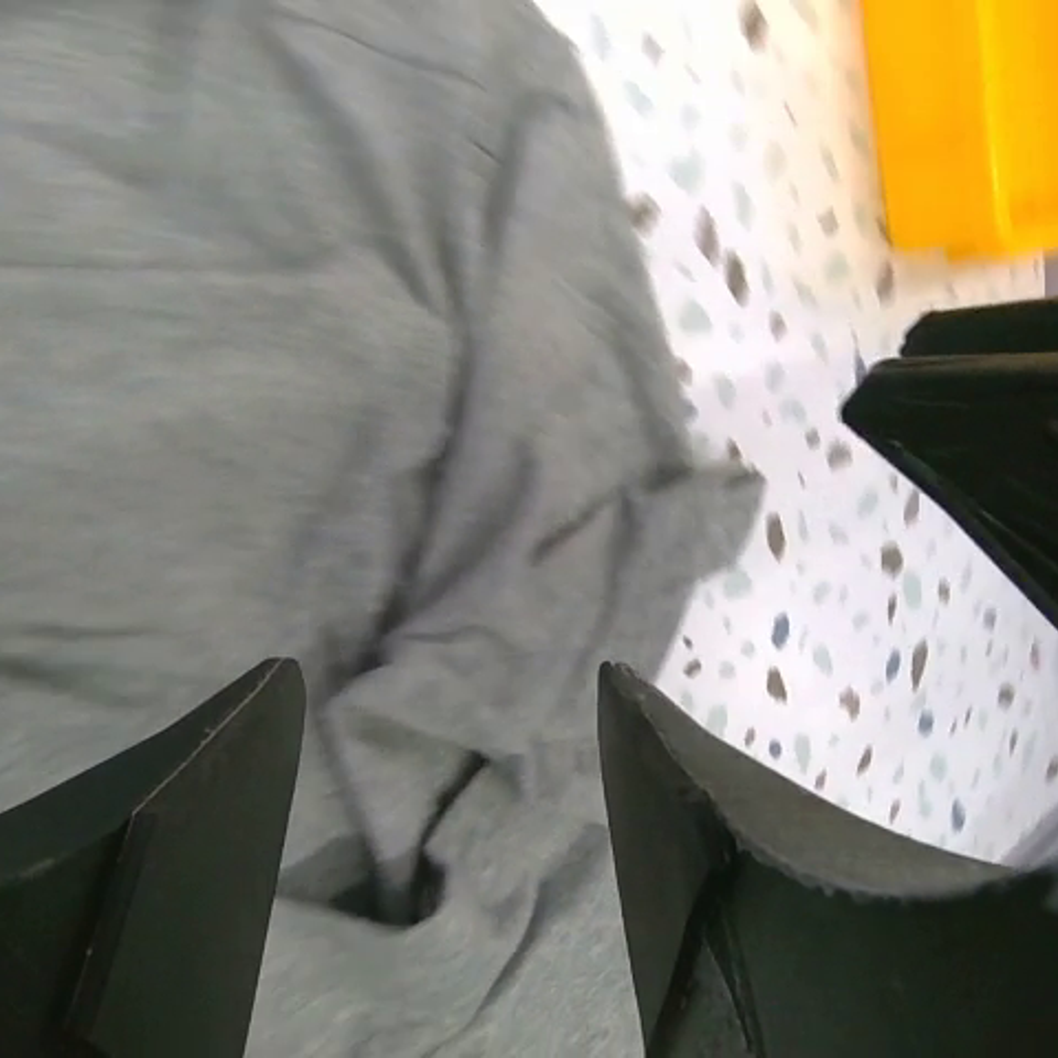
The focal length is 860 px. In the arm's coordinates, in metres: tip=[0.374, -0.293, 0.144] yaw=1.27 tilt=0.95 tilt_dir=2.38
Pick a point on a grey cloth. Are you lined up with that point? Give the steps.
Grey cloth: pixel (219, 331)
Spot straight below the gripper: (240, 611)
Gap right in the picture ≈ -0.008 m
Gap up in the picture ≈ 0.078 m
Picture right, in the arm's axes = (cos(yaw), sin(yaw)) = (cos(1.27), sin(1.27)) = (0.296, 0.955)
Picture up, in the arm's axes = (-sin(yaw), cos(yaw)) = (-0.955, 0.296)
Move = gap right × picture right + gap up × picture up = -0.008 × (0.296, 0.955) + 0.078 × (-0.955, 0.296) = (-0.077, 0.015) m
Target = tip + move = (0.374, -0.293) + (-0.077, 0.015) = (0.297, -0.278) m
Distance to move = √((-0.077)² + 0.015²) = 0.078 m
Lined up (within 0.02 m)? 0.078 ≥ 0.02, so no
